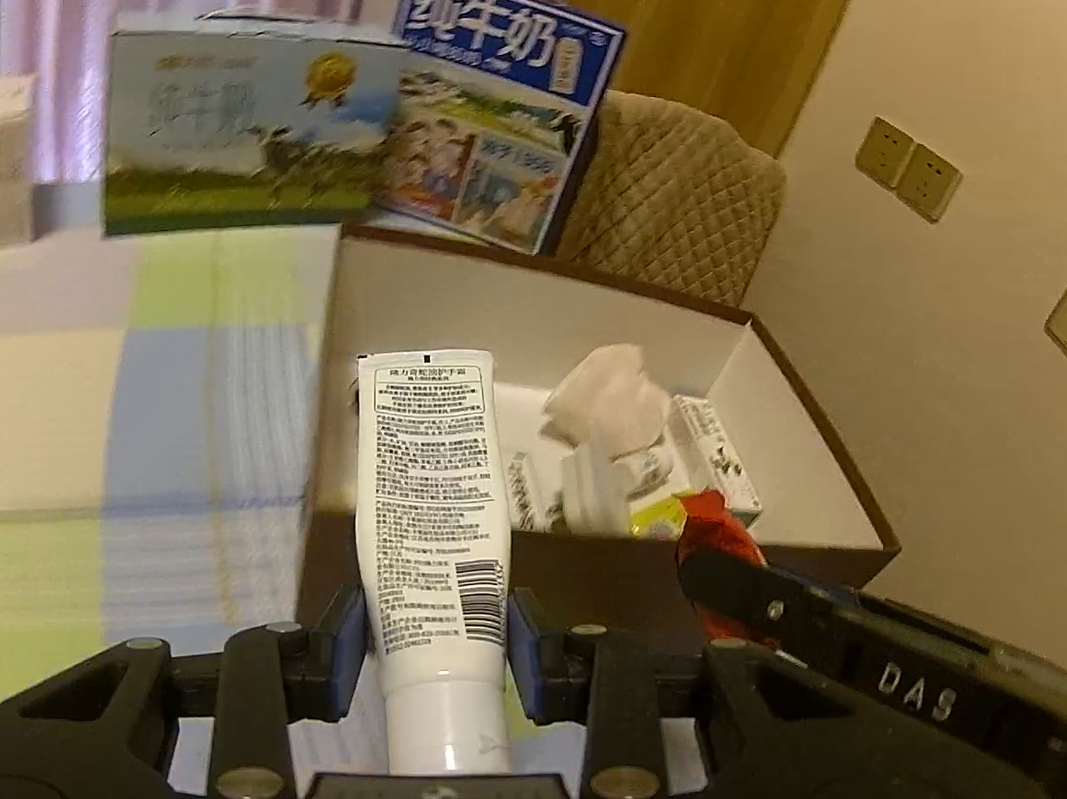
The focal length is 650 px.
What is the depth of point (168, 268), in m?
0.51
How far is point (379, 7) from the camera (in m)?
1.08
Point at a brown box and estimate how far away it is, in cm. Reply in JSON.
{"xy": [401, 288], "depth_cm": 43.8}
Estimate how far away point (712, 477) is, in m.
0.46
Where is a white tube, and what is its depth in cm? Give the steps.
Pixel: (430, 474)
Edge pixels: (359, 563), (508, 560)
Size in the image = √((508 - 359)² + (563 - 560)²) = 149 px
True size ≈ 3.7 cm
Depth = focal length × true size / size in the image = 650 × 3.7 / 149 = 16.1 cm
